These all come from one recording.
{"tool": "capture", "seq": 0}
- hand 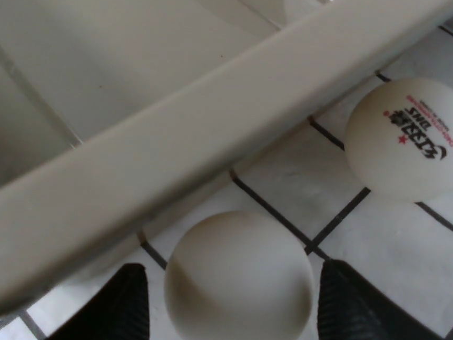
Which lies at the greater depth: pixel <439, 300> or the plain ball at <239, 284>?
Pixel <439, 300>
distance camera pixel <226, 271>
Approximately 109 mm
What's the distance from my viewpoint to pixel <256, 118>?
Approximately 72 mm
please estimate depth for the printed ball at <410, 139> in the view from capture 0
Approximately 140 mm
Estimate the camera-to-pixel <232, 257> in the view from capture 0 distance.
Approximately 111 mm
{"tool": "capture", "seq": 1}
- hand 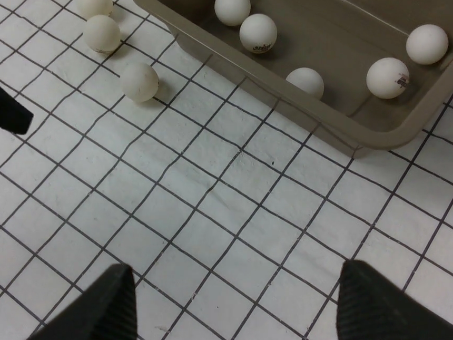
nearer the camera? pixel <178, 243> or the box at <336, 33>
Pixel <178, 243>
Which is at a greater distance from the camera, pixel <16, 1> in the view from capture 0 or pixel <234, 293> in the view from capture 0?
Pixel <16, 1> in the view from capture 0
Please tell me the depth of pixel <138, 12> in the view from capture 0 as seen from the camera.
Approximately 208 mm
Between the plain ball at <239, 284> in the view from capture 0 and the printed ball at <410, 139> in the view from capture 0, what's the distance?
Approximately 69 mm
